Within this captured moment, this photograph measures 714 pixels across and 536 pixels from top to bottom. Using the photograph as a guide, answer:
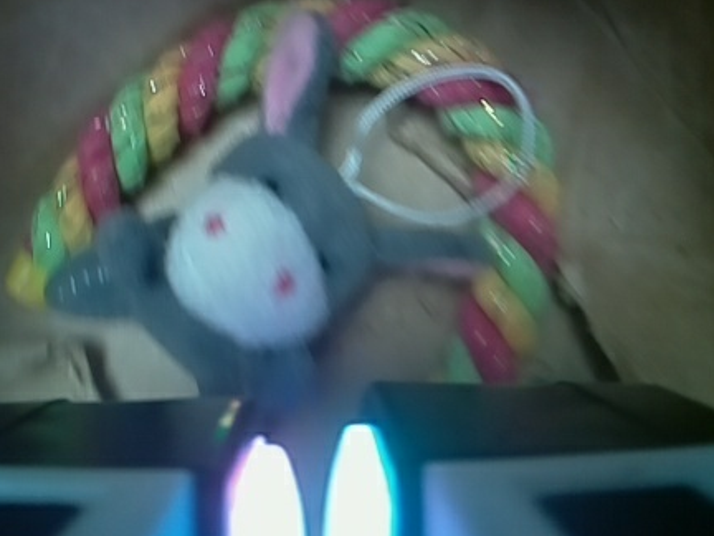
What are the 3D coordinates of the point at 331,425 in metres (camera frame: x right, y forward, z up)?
(-0.006, 0.129, -0.037)

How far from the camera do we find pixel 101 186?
0.113 metres

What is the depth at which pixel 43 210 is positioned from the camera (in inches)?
4.55

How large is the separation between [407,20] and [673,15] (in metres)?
0.066

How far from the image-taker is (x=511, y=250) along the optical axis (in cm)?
11.8

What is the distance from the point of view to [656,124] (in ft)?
0.445

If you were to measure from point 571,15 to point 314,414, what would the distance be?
0.369 feet

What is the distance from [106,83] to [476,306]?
9.5 centimetres

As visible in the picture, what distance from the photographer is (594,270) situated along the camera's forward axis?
135mm

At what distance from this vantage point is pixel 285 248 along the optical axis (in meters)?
0.098

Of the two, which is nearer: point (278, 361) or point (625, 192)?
point (278, 361)

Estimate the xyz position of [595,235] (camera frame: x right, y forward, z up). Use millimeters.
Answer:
(57, 135, 8)

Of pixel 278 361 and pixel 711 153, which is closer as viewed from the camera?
pixel 278 361

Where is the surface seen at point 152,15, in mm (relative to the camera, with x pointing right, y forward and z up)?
(-45, 113, 56)

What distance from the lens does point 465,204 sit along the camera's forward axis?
0.437 feet

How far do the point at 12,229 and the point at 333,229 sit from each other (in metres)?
0.079

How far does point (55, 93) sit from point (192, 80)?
3.1cm

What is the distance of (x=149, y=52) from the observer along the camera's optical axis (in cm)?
11.6

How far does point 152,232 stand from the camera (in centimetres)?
10.7

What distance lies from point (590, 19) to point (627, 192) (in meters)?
0.042
